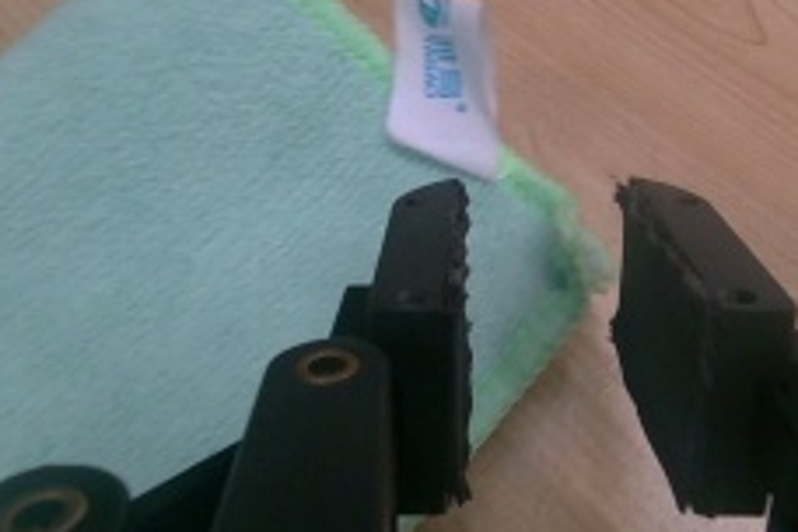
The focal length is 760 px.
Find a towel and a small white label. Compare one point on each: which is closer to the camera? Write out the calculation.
Towel: pixel (33, 306), depth ≈ 13.0 cm
Small white label: pixel (446, 110), depth ≈ 15.3 cm
Depths: 13.0 < 15.3
Closer to the camera: towel
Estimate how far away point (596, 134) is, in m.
0.156
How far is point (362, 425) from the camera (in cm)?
6.3
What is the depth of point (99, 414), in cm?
11.9
